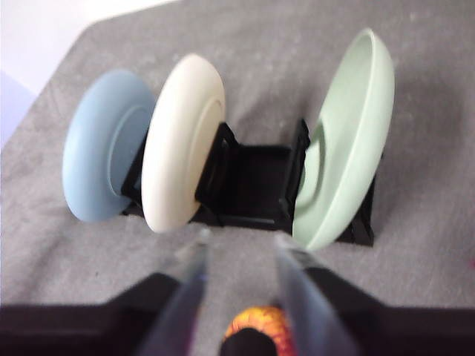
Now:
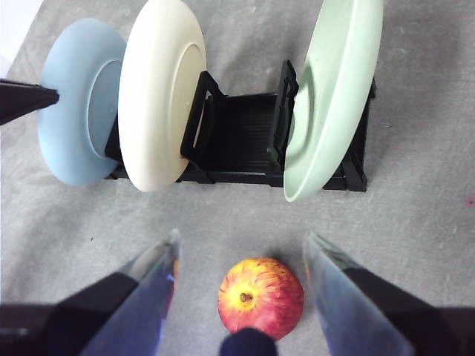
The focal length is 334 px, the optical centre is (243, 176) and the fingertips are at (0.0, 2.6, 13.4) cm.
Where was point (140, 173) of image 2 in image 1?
[155, 214]
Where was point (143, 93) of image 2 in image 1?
[168, 143]
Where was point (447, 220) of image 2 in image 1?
[452, 281]
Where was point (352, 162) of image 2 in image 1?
[361, 217]
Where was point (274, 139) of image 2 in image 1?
[286, 191]
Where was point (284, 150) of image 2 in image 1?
[294, 201]
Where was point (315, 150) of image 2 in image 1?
[329, 205]
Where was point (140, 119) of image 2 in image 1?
[163, 166]
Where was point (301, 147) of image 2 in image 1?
[311, 199]
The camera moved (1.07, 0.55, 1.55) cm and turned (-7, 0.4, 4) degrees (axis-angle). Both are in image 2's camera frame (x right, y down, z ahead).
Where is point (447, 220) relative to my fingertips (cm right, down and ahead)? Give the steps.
In image 1: (452, 281)
Lens distortion: small
Without the rotation = (452, 281) rotated by (7, -0.4, -4) degrees = (448, 223)
Disparity in y = 223 − 220 = 3 px, too small to triangulate
Depth ≈ 28.7 cm
Right of the camera ≈ 17.4 cm
Down from the camera ≈ 3.7 cm
Offset = (right, down, depth) − fingertips = (17.4, 3.7, 28.7) − (0.0, 2.6, 13.4) = (17.4, 1.1, 15.3) cm
Between the fingers? no
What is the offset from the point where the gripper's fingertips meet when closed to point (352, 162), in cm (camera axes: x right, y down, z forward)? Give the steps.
In image 1: (361, 217)
Lens distortion: small
Without the rotation = (361, 217) rotated by (7, -0.4, -4) degrees = (359, 168)
Disparity in x = 359 − 352 = 7 px, too small to triangulate
Depth ≈ 27.3 cm
Right of the camera = (x − centre x) × depth ÷ focal length = (352 − 243) × 27.3 ÷ 334 = 8.9 cm
Down from the camera = (y − centre y) × depth ÷ focal length = (162 − 176) × 27.3 ÷ 334 = -1.1 cm
Offset = (right, down, depth) − fingertips = (8.9, -1.1, 27.3) − (0.0, 2.6, 13.4) = (8.9, -3.7, 13.9) cm
Between the fingers? no
